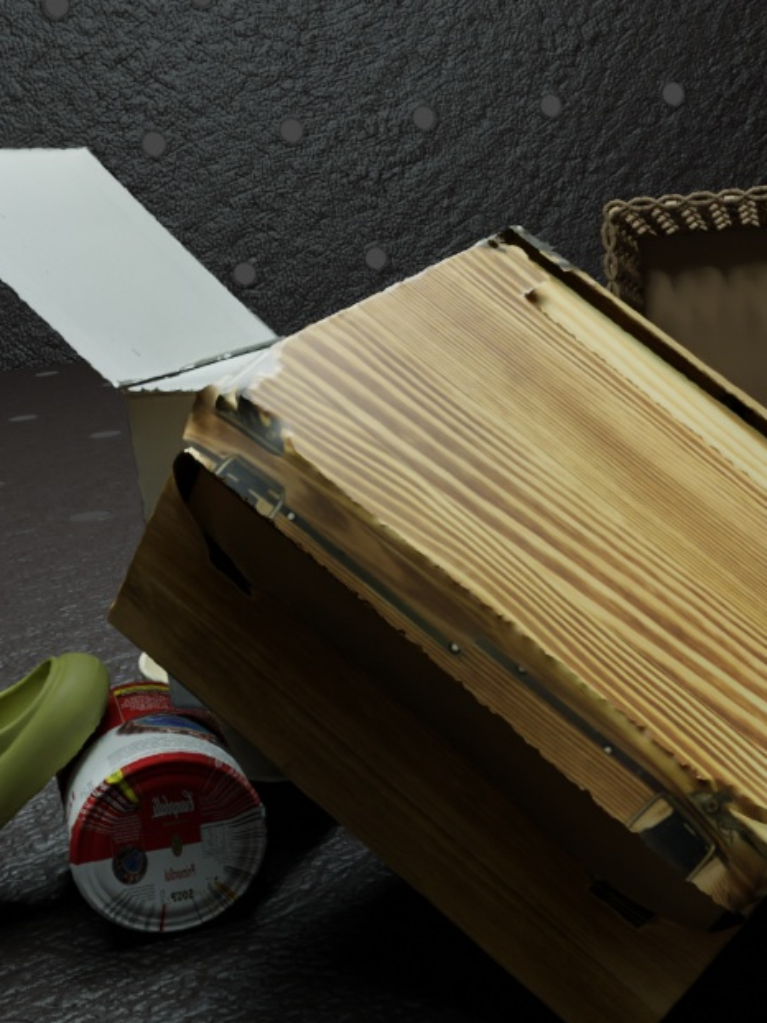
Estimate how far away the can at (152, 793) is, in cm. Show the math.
Endpoints: (160, 683), (160, 933)
True size ~ 12.1 cm
Size in the image = 933 - 683 = 250 px
Focal length ~ 1510 px
Depth = focal length * true size / size in the image = 1510 * 12.1 / 250 = 73.1 cm
